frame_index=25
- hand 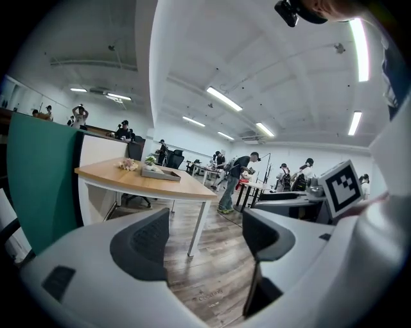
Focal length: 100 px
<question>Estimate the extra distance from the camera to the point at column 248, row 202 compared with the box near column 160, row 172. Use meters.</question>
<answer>2.15</answer>
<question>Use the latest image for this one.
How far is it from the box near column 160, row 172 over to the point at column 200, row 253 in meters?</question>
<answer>0.97</answer>
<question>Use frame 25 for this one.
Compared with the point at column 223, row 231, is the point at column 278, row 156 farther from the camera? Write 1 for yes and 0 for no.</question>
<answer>1</answer>
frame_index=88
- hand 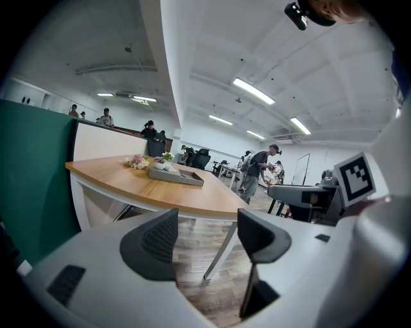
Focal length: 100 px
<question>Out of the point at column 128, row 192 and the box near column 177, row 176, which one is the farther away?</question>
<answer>box near column 177, row 176</answer>
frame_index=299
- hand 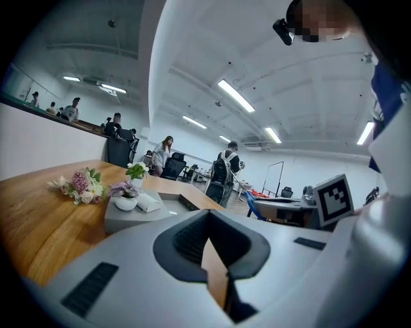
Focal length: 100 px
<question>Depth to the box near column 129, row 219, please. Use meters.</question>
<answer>0.17</answer>
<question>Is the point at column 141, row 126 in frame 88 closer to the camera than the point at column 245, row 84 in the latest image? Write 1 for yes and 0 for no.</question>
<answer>0</answer>
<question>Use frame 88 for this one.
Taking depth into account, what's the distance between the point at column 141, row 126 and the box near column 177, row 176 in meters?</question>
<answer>5.51</answer>
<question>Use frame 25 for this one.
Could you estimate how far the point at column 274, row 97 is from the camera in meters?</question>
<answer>2.50</answer>
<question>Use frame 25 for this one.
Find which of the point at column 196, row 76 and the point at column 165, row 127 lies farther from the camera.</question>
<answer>point at column 165, row 127</answer>
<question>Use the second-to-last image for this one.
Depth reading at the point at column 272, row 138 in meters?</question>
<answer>4.83</answer>
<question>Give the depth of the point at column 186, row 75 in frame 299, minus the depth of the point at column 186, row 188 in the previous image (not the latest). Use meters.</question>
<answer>1.73</answer>
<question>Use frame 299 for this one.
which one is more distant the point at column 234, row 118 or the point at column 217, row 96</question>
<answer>point at column 234, row 118</answer>
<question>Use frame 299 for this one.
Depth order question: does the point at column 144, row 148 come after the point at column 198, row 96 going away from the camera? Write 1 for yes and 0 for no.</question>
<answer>1</answer>
